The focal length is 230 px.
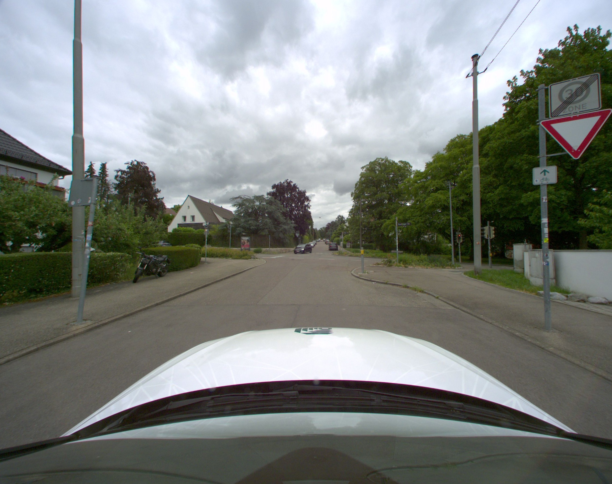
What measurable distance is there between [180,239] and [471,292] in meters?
40.9

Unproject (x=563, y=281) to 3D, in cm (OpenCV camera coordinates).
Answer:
(739, 116, 668)

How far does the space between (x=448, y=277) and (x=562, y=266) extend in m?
3.26

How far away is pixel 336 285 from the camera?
7.92 m

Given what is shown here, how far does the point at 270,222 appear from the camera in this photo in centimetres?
3915

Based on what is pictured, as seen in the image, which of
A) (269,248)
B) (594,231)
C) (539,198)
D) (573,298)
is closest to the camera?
(573,298)

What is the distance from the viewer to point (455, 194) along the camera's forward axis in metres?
25.2

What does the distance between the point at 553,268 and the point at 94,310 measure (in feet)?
40.2

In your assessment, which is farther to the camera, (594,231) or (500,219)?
(500,219)

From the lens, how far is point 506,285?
728cm

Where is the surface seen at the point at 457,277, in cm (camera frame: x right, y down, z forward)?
(585, 144, 910)

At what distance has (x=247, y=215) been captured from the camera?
38.7 m

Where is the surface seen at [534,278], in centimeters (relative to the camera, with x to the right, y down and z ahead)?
(706, 117, 721)

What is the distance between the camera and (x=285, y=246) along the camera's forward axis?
144ft

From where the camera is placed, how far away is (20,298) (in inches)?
240

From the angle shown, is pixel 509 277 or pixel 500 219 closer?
pixel 509 277

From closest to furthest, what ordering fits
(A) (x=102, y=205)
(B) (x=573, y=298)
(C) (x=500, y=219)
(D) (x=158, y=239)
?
1. (B) (x=573, y=298)
2. (D) (x=158, y=239)
3. (C) (x=500, y=219)
4. (A) (x=102, y=205)

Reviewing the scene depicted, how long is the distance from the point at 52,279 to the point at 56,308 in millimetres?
2071

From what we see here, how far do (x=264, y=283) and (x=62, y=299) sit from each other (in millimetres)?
5462

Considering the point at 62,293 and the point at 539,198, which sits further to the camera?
the point at 539,198

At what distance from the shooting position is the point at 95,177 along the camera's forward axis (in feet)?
15.8

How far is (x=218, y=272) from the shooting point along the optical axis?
11634mm

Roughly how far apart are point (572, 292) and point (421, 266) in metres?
8.78
